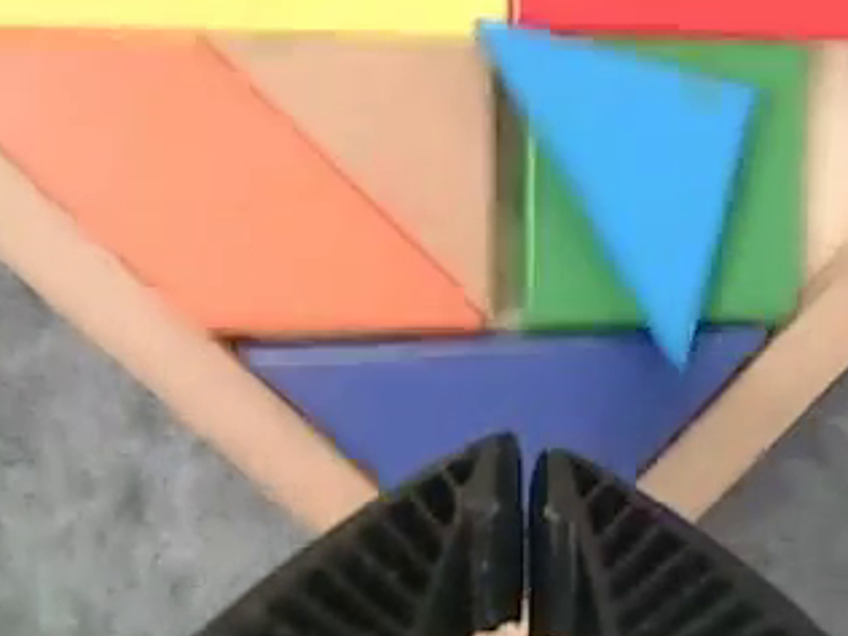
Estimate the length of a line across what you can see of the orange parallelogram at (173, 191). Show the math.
Actual size ≈ 2.6 cm
Endpoints: (115, 254), (262, 97)
Apparent size = √((262 - 115)² + (254 - 97)²) = 215 px
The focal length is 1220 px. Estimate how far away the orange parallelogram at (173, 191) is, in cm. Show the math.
Depth = focal length · actual size / apparent size = 1220 · 2.6 / 215 = 14.8 cm
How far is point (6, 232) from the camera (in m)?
0.148
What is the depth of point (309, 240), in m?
0.153
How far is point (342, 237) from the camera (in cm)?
15.4
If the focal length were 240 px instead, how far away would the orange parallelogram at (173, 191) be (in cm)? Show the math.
Depth = focal length · actual size / apparent size = 240 · 2.6 / 215 = 2.9 cm
